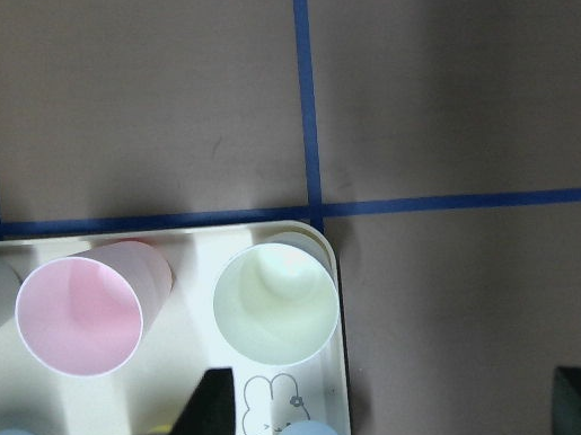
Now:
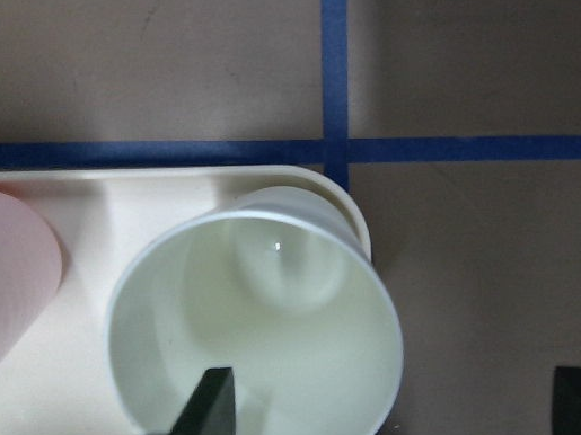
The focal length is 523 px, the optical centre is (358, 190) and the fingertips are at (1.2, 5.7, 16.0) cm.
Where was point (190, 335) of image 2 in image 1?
[244, 309]
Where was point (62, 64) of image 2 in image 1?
[172, 173]
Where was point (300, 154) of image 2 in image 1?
[297, 214]
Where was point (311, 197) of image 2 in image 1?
[302, 237]
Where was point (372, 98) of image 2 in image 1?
[333, 182]
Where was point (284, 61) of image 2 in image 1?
[286, 165]
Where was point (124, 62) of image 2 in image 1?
[203, 170]
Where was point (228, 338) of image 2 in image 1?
[263, 313]
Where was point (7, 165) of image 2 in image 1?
[144, 227]
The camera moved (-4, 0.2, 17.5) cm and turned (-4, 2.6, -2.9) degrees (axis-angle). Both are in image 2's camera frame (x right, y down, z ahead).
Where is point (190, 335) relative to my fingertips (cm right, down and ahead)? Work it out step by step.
Same point in image 1: (244, 309)
Lens distortion: small
Without the rotation = (244, 309) rotated by (4, -2.6, 2.9) degrees = (216, 266)
Parallax in y = 266 - 335 = -69 px
Pixels from centre = 266 - 190 = 76 px
Depth = (focal length × move down - pixels from centre × move ahead) / parallax = (523 × 0.2 - 76 × 17.5) / (-69) = (104.6 - 1330) / (-69) = -1225.4 / (-69) = 17.8 cm
Right of the camera = (x - centre x) × depth / focal length = (190 - 358) × 17.8 / 523 = -5.7 cm
Down from the camera = (y - centre y) × depth / focal length = (335 - 190) × 17.8 / 523 = 4.9 cm
Offset = (right, down, depth) - fingertips = (-5.7, 4.9, 17.8) - (1.2, 5.7, 16.0) = (-6.9, -0.8, 1.8) cm
If I closed now, would that point be between the fingertips? no
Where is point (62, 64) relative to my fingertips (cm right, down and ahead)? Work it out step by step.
Same point in image 1: (172, 173)
Lens distortion: small
Without the rotation = (172, 173) rotated by (4, -2.6, 2.9) degrees = (146, 125)
Parallax in x = 146 - 62 = 84 px
Pixels from centre = 146 - 358 = -212 px
Depth = (focal length × move right - pixels from centre × move ahead) / parallax = (523 × (-4) - (-212) × 17.5) / 84 = (-2092 - (-3710)) / 84 = 1618 / 84 = 19.3 cm
Right of the camera = (x - centre x) × depth / focal length = (62 - 358) × 19.3 / 523 = -10.9 cm
Down from the camera = (y - centre y) × depth / focal length = (64 - 190) × 19.3 / 523 = -4.6 cm
Offset = (right, down, depth) - fingertips = (-10.9, -4.6, 19.3) - (1.2, 5.7, 16.0) = (-12.1, -10.3, 3.3) cm
If I closed now, would that point be between the fingertips? no
